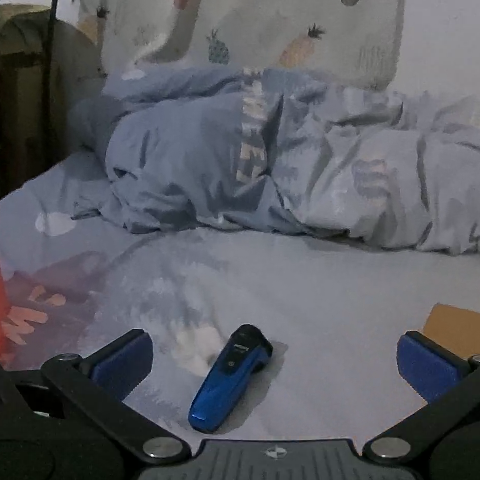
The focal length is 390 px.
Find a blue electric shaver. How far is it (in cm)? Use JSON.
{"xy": [229, 385], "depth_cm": 35.5}
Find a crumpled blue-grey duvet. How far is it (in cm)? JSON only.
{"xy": [344, 165], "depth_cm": 73.3}
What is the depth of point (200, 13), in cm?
104.5
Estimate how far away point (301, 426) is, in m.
0.349
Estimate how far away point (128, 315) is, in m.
0.447
